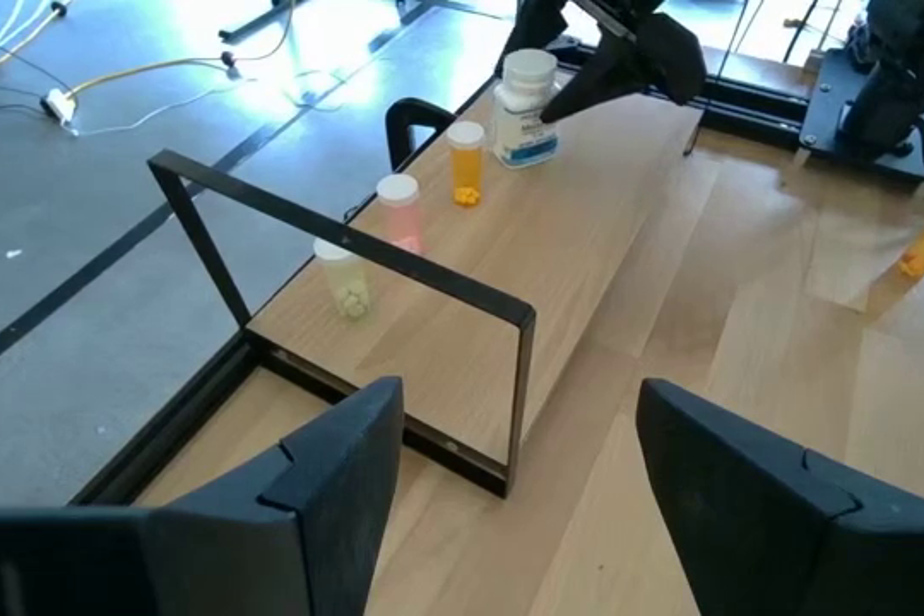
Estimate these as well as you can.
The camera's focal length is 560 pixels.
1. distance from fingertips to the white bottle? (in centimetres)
37.8 centimeters
